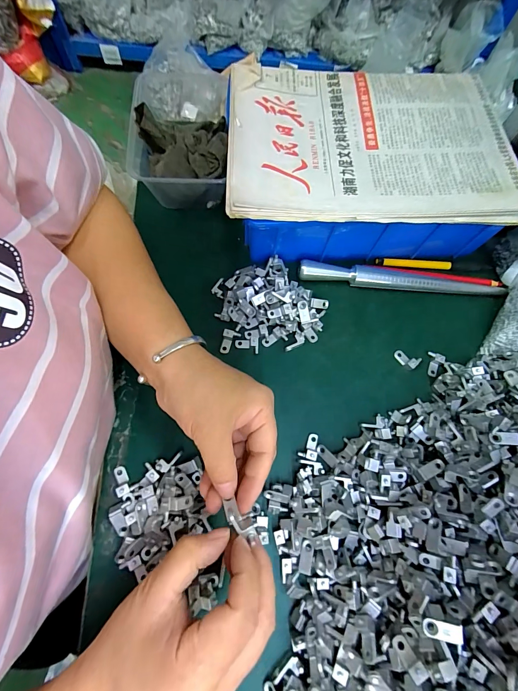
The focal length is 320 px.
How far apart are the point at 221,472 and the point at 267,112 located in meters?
0.338

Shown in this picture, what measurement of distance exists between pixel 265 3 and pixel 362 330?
1.926 m

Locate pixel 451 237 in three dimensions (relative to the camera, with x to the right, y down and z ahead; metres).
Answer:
(0.208, -0.117, 0.331)

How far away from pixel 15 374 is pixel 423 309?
361 mm

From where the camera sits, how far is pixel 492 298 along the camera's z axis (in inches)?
14.10

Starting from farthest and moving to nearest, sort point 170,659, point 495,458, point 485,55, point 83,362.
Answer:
point 485,55 > point 495,458 > point 83,362 > point 170,659

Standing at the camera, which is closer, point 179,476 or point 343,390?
point 179,476

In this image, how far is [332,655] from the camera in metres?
0.235

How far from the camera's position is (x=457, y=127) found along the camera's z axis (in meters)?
0.300

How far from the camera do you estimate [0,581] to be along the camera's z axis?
6.89 inches

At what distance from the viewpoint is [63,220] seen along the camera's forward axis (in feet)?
0.675

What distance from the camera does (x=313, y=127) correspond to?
30.6cm

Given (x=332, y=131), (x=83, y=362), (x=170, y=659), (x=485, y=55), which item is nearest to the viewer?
(x=170, y=659)

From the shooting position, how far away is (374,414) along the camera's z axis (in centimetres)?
31.0

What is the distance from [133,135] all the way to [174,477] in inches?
14.06

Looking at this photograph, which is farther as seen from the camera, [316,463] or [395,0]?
[395,0]

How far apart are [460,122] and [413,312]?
0.193 meters

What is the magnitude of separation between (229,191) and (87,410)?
21.1 cm

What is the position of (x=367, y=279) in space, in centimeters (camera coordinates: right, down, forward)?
(12.1, -7.4, 34.3)

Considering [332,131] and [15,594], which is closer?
[15,594]

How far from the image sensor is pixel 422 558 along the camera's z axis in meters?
0.237

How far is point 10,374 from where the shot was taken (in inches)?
6.72

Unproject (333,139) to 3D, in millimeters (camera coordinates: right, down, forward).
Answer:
(74, -203, 302)
